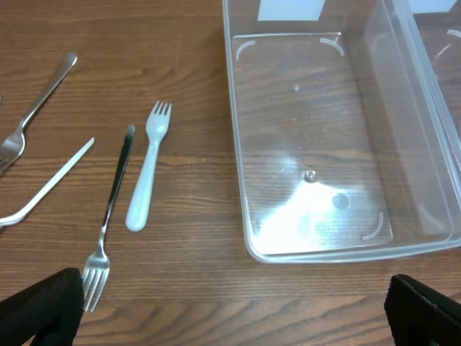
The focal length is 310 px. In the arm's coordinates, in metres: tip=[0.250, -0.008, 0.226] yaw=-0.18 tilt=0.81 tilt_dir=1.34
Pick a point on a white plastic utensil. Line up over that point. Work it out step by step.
White plastic utensil: at (157, 125)
Going straight down, the gripper lands at: (222, 286)
Gap right in the image: about -0.081 m
Gap up in the image: about 0.175 m
Image right, in the arm's axes = (cos(yaw), sin(yaw)) = (cos(-0.18), sin(-0.18)) = (0.984, -0.179)
Image up, in the arm's axes = (-sin(yaw), cos(yaw)) = (0.179, 0.984)
Move = gap right * image right + gap up * image up = -0.081 * (0.984, -0.179) + 0.175 * (0.179, 0.984) = (-0.048, 0.187) m
New position = tip + move = (0.250, -0.008) + (-0.048, 0.187) = (0.202, 0.179) m
Length of the move = sqrt((-0.048)^2 + 0.187^2) = 0.193 m
Already lined up (within 0.02 m)? 0.193 >= 0.02, so no
